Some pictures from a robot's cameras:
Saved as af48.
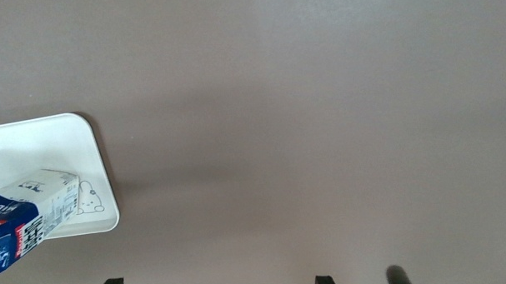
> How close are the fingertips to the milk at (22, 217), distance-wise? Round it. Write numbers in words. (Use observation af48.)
fifteen inches
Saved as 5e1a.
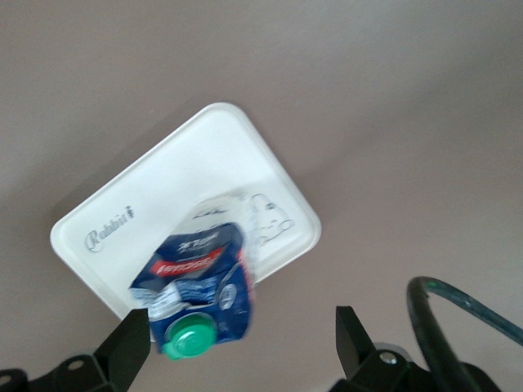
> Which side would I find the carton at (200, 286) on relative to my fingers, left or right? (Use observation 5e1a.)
left
